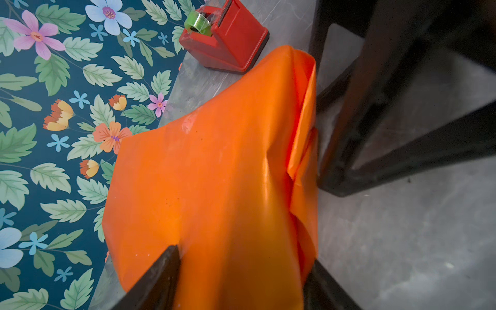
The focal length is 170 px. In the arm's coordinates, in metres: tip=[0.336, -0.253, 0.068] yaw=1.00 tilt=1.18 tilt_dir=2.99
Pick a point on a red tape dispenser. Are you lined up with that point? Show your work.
Red tape dispenser: at (225, 40)
Where the gripper would land if it went straight down: (236, 257)
Error right in the picture ≈ -0.014 m
Error up in the picture ≈ 0.219 m
Picture right, in the arm's axes = (cos(yaw), sin(yaw)) = (cos(1.00), sin(1.00)) = (0.540, 0.841)
Picture up, in the arm's axes = (-sin(yaw), cos(yaw)) = (-0.841, 0.540)
Move = error right × picture right + error up × picture up = -0.014 × (0.540, 0.841) + 0.219 × (-0.841, 0.540) = (-0.192, 0.106) m
Target = tip + move = (0.336, -0.253) + (-0.192, 0.106) = (0.144, -0.147) m
Length of the move = √((-0.192)² + 0.106²) = 0.219 m
Lined up (within 0.02 m)? 0.219 ≥ 0.02, so no
